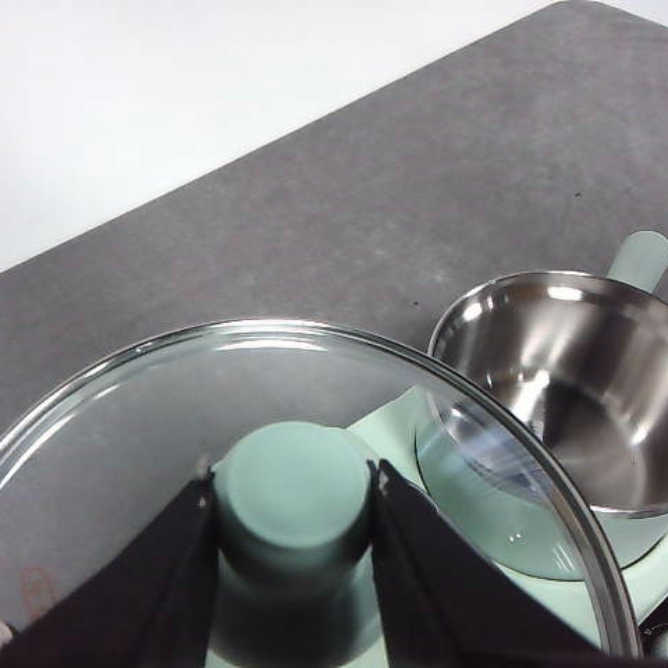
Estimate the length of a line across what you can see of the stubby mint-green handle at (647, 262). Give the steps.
Physical size ≈ 3.4 cm
Edge pixels: (619, 248), (664, 270)
Apparent size = √((664 − 619)² + (270 − 248)²) = 50 px
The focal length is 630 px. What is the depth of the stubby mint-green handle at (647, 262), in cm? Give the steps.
Distance from the camera = focal length × physical size ÷ apparent size = 630 × 3.4 ÷ 50 = 42.8 cm
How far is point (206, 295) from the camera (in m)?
0.588
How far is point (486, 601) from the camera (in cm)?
7.5
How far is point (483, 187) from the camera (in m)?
0.655
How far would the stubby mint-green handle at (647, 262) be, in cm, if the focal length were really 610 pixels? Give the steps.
Distance from the camera = focal length × physical size ÷ apparent size = 610 × 3.4 ÷ 50 = 41.5 cm
